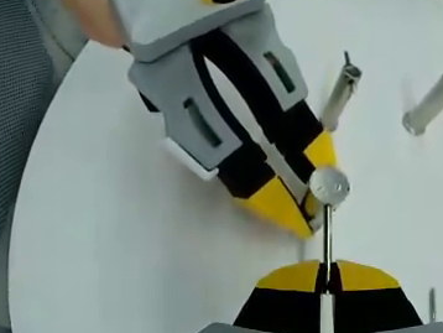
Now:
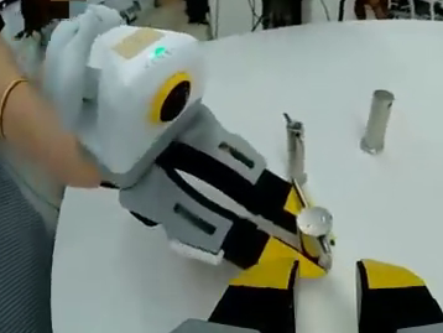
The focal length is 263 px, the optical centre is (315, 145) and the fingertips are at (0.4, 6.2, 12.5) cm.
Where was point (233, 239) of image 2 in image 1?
[234, 161]
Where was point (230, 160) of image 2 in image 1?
[270, 74]
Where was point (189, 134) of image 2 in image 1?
[238, 28]
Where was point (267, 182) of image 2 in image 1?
[299, 115]
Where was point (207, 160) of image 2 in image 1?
[245, 63]
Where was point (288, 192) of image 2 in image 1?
[316, 136]
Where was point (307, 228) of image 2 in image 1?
[318, 190]
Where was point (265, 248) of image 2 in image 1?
[265, 185]
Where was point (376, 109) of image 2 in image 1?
[436, 92]
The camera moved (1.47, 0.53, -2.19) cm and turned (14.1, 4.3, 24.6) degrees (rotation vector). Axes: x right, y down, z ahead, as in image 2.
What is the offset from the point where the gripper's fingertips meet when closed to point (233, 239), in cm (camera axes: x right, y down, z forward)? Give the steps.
In image 1: (234, 161)
Lens distortion: too large to triangulate
Estimated depth ≈ 13.3 cm
Right of the camera ≈ -4.5 cm
Down from the camera ≈ 5.2 cm
From the fingertips = (right, down, depth) - fingertips = (-4.5, 5.2, 13.3) - (0.4, 6.2, 12.5) = (-4.9, -1.0, 0.8) cm
Would the fingertips close on that exact spot? maybe
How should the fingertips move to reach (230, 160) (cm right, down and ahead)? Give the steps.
In image 1: (270, 74)
Lens distortion: too large to triangulate
Estimated depth ≈ 15.8 cm
Right of the camera ≈ -5.3 cm
Down from the camera ≈ 0.9 cm
From the fingertips = (right, down, depth) - fingertips = (-5.3, 0.9, 15.8) - (0.4, 6.2, 12.5) = (-5.7, -5.3, 3.3) cm
Would the fingertips close on that exact spot? no
